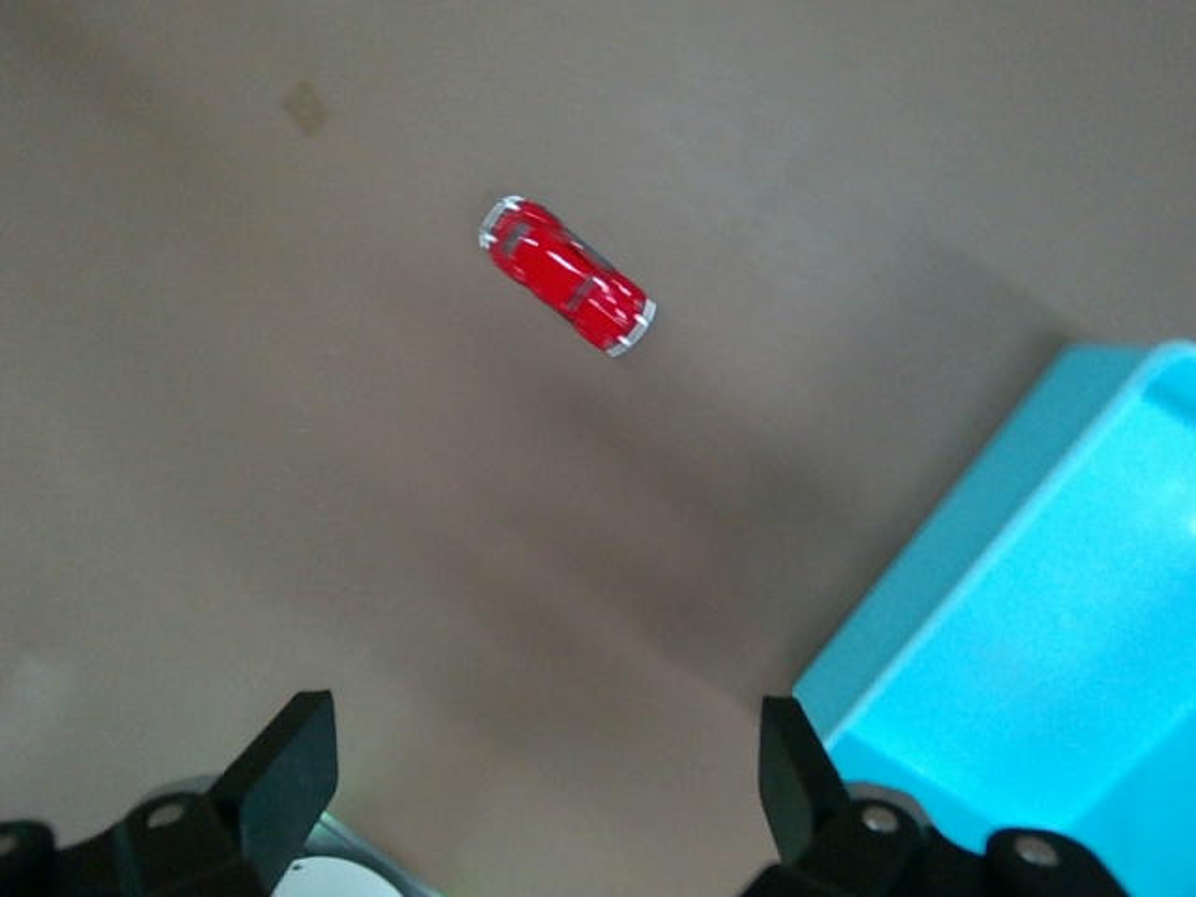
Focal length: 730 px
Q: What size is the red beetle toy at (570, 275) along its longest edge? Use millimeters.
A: about 120 mm
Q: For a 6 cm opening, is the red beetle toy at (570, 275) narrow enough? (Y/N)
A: Y
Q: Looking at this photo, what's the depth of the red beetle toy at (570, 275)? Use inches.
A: about 17.0 in
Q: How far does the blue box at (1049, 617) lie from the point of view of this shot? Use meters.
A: about 0.477 m
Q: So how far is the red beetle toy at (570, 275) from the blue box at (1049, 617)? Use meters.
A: about 0.385 m
